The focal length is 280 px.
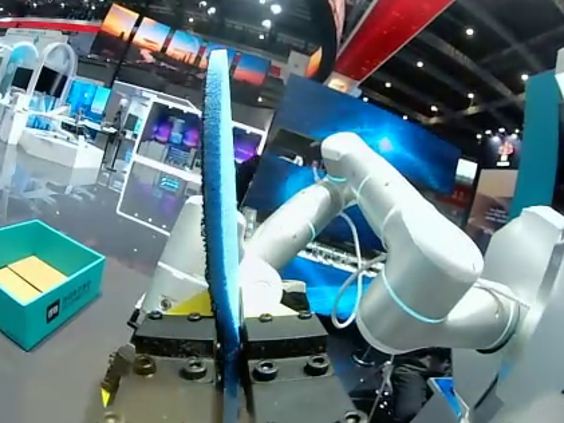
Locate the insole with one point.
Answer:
[219,197]

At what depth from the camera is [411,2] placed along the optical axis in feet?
9.959

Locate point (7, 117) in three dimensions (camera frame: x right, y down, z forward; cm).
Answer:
(-514.5, -166.9, 322.3)

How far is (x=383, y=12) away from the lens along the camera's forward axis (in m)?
3.563

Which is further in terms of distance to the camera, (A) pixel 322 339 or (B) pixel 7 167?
(B) pixel 7 167

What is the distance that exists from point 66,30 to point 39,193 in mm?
5600

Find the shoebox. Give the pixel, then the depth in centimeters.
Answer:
[24, 283], 54.3 centimeters

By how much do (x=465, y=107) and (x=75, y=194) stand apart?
8.895 metres

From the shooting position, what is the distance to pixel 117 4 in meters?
4.924

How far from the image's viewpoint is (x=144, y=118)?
5619 mm

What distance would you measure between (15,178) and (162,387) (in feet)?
15.463

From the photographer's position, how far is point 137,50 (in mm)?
5500

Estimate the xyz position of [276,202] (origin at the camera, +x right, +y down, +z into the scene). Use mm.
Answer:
(-47, -76, 2483)

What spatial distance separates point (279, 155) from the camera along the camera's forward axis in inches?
96.50

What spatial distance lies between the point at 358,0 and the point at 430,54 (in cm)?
198.1

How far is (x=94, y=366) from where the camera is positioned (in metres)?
0.467

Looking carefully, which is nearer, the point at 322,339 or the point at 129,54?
the point at 322,339

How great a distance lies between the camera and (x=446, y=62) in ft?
15.904

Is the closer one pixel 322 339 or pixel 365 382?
pixel 322 339
